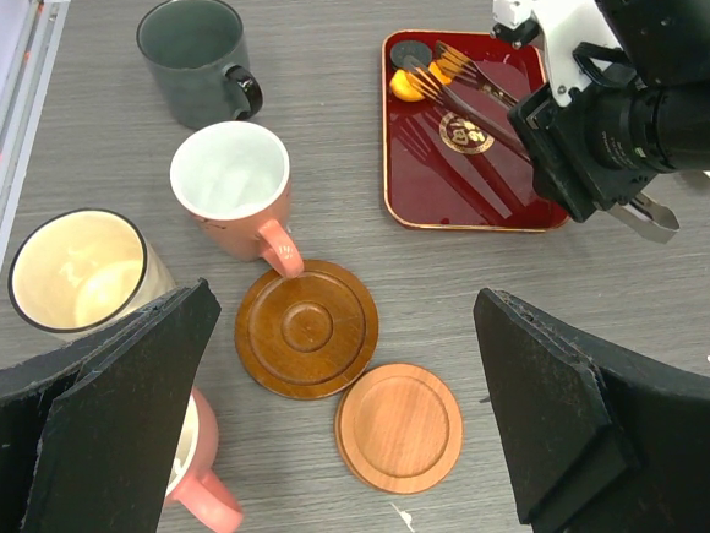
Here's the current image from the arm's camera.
To move the pink mug located at column 231, row 166 toward the middle of the image, do I slide it right or left?
right
Is the gripper's right side, from the camera's view, the side facing the dark mug located at column 190, row 37?
no
The cream mug located at column 85, row 270 never gets reached by a sideways scan starting at the image centre if the scan goes which way, left or right?
right
Sweeping a ruler's edge bottom-to-top across the picture, which object does it meet first, the dark mug located at column 190, row 37 or the pink mug located at column 231, row 166?
the pink mug
